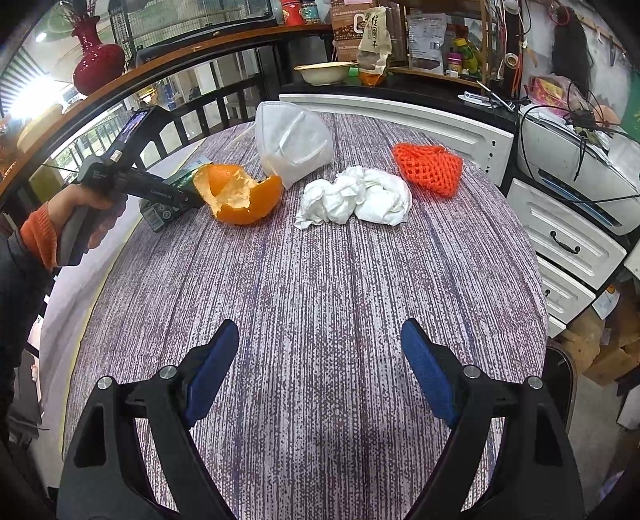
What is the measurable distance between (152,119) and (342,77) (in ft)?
2.138

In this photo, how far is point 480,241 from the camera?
205 mm

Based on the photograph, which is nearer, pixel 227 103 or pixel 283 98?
pixel 283 98

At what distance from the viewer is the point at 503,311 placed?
156mm

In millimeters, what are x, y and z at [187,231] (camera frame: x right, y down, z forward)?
(-169, -34, 276)

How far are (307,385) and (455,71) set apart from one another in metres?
0.870

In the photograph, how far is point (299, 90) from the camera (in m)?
0.701

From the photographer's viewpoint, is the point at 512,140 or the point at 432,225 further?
the point at 512,140

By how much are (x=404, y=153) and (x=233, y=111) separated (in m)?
1.392

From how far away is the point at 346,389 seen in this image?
5.63 inches

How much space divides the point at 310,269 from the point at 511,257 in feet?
0.640

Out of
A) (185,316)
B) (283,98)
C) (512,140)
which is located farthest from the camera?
(283,98)

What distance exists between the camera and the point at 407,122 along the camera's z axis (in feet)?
1.774

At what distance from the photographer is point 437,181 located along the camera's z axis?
0.234 meters

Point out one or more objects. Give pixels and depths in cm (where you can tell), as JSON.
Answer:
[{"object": "orange foam net", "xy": [428, 168]}, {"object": "orange peel", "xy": [244, 195], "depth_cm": 22.2}, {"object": "printer", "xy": [557, 148]}, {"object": "round table", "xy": [320, 280], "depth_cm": 20.3}, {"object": "white face mask", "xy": [294, 148], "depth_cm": 25.5}, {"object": "carton", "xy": [160, 210]}]

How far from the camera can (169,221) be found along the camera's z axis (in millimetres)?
292

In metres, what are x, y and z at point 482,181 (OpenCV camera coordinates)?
(0.216, -0.105, 0.268)

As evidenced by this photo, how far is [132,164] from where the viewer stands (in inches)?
7.43
